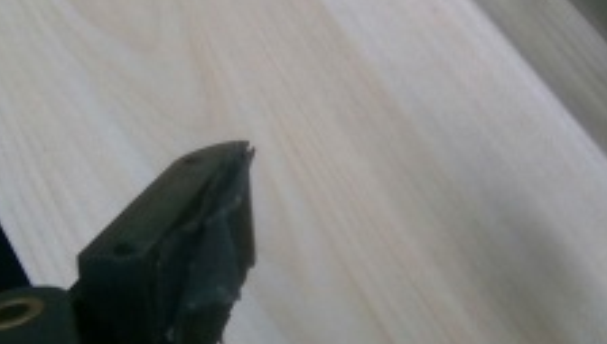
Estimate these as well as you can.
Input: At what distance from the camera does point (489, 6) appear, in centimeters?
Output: 15.4cm
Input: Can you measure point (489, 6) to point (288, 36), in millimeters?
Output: 57mm
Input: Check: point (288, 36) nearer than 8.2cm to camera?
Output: No
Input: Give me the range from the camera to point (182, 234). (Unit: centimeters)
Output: 7.6cm
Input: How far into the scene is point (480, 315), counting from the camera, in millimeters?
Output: 144mm
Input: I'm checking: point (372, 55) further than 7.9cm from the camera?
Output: Yes
